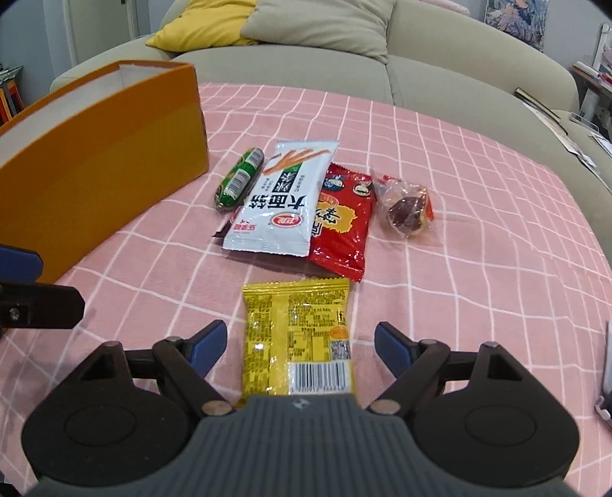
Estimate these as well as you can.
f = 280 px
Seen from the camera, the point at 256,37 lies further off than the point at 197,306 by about 487 millimetres.
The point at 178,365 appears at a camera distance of 74 millimetres.
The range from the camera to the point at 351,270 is 183 millimetres.
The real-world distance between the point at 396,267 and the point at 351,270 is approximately 46 millimetres.
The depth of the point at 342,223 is 202 millimetres.
